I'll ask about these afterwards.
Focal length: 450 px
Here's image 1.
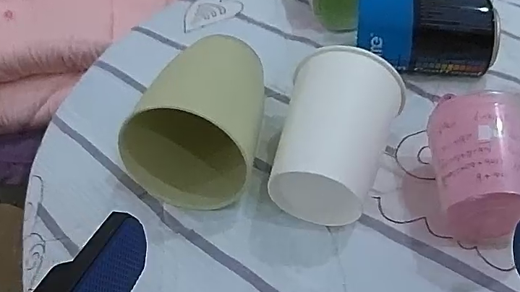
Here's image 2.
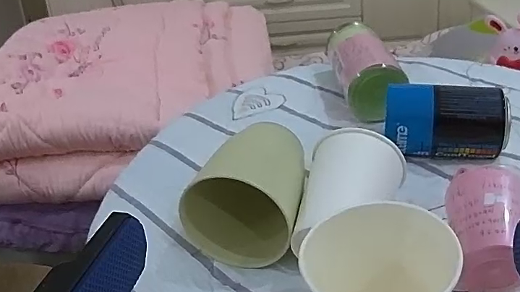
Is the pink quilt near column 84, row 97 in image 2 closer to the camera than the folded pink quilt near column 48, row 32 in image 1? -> no
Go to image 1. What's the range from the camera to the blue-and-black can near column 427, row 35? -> 0.321 m
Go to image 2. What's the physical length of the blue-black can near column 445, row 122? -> 0.108 m
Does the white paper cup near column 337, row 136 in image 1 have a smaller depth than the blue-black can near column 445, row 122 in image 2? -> yes
